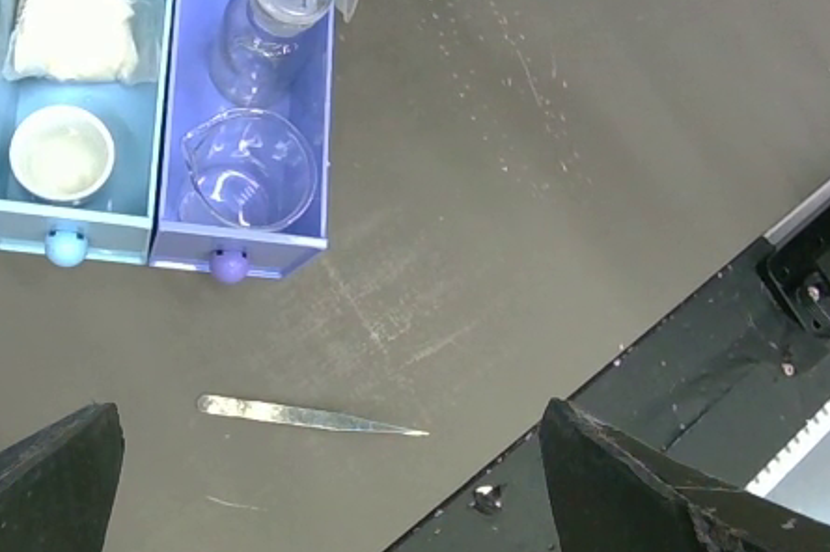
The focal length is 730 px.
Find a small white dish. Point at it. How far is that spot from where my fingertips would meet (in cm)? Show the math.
Where the fingertips would meet: at (327, 421), depth ≈ 14.9 cm
Small white dish: at (62, 150), depth ≈ 33.8 cm
Ahead = object depth − fingertip depth = 33.8 − 14.9 = 18.9 cm
Right of the fingertips ≈ -12.2 cm
Down from the fingertips ≈ -10.2 cm
Total distance = √(ahead² + right² + down²) = √(18.9² + (-12.2)² + (-10.2)²) = 24.7 cm
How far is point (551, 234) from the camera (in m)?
0.446
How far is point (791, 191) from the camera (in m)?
0.505
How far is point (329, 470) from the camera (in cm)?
38.8
